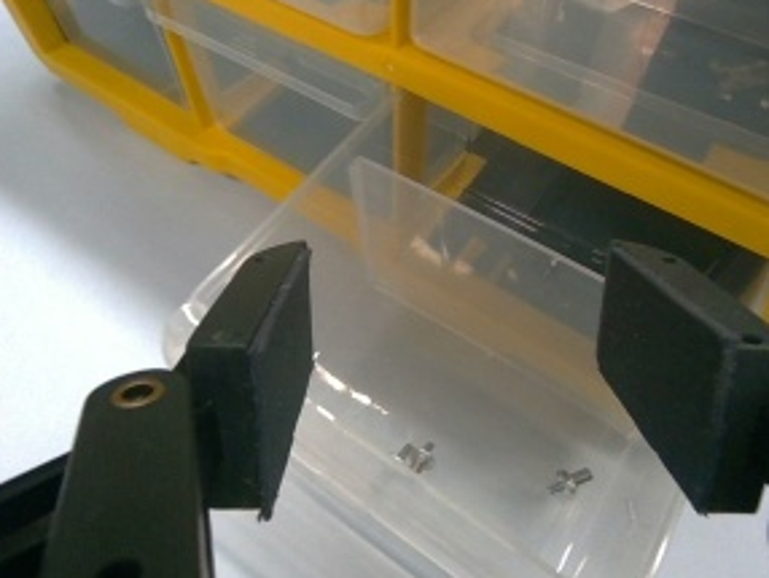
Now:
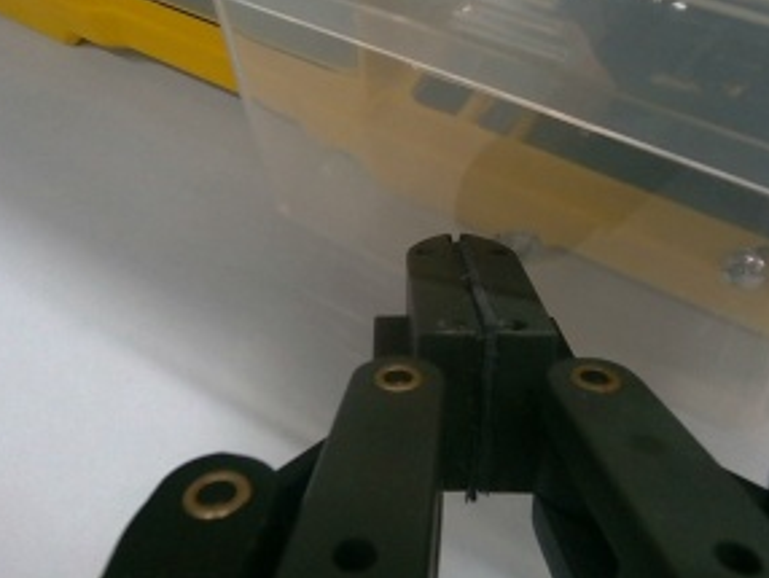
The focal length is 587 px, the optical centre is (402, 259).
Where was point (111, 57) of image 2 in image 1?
[217, 175]
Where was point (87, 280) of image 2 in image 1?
hidden
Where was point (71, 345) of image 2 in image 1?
hidden
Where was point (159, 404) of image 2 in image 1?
hidden
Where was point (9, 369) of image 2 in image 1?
hidden
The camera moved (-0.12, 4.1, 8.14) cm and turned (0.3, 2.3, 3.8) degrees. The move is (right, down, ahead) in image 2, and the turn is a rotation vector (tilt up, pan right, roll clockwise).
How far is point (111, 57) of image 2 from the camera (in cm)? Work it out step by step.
Match in image 1: (217, 175)
Lens distortion: small
Corrected for the turn = (217, 175) rotated by (-0.3, -2.3, -3.8) degrees = (186, 190)
Disparity in y = 190 - 57 = 133 px
Pixels from centre = 190 - 259 = -69 px
Depth = (focal length * move down - pixels from centre * move ahead) / disparity = (587 * 4.1 - (-69) * 8.14) / 133 = (2406.7 - (-561.66)) / 133 = 2968.36 / 133 = 22.3 cm
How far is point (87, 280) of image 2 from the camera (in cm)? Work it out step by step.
Match in image 1: hidden, so can't triangulate
Depth by eye ~ 16.3 cm
